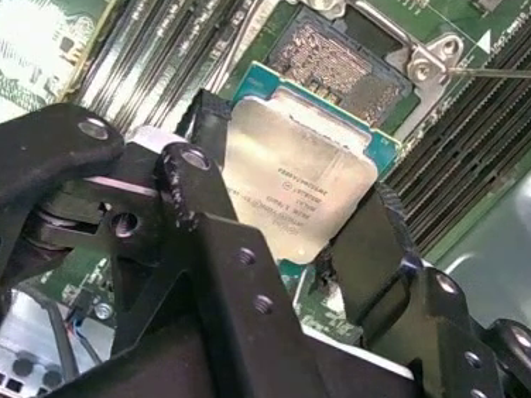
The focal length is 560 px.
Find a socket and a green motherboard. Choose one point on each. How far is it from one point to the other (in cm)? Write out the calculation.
Socket: at (333, 61), depth ≈ 20.4 cm
Green motherboard: at (17, 20), depth ≈ 19.9 cm
Gap across the image ≈ 11.4 cm
Depth gap = 20.4 − 19.9 = 0.5 cm
Total distance = √(gap across the image² + depth gap²) = √(11.4² + 0.5²) = 11.4 cm
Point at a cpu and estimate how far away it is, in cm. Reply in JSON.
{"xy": [301, 178], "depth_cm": 15.0}
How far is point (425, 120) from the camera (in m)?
0.218
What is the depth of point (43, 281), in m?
0.255
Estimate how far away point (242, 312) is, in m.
0.077
